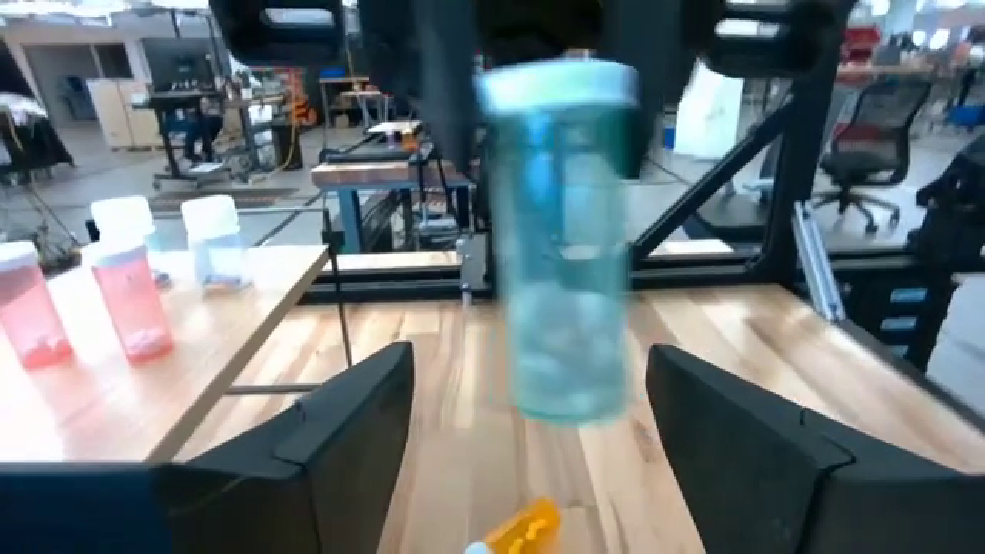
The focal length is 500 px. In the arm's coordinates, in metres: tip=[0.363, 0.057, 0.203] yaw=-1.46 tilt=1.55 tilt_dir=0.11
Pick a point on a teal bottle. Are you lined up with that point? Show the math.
Teal bottle: at (565, 245)
Where the gripper would land if lowered straight down: (541, 368)
Gap right in the image: about 0.004 m
Gap up in the image: about -0.007 m, after correcting for the viewing angle (in raw pixels, the point is above the landing spot)
Image right, in the arm's axes = (cos(yaw), sin(yaw)) = (cos(-1.46), sin(-1.46)) = (0.111, -0.994)
Image up, in the arm's axes = (-sin(yaw), cos(yaw)) = (0.994, 0.111)
Move = gap right * image right + gap up * image up = 0.004 * (0.111, -0.994) + (-0.007) * (0.994, 0.111) = (-0.007, -0.005) m
Goal = tip + move = (0.363, 0.057) + (-0.007, -0.005) = (0.356, 0.052) m
Length of the move = sqrt((-0.007)^2 + (-0.005)^2) = 0.009 m
Lined up (within 0.02 m)? 0.009 < 0.02, so yes
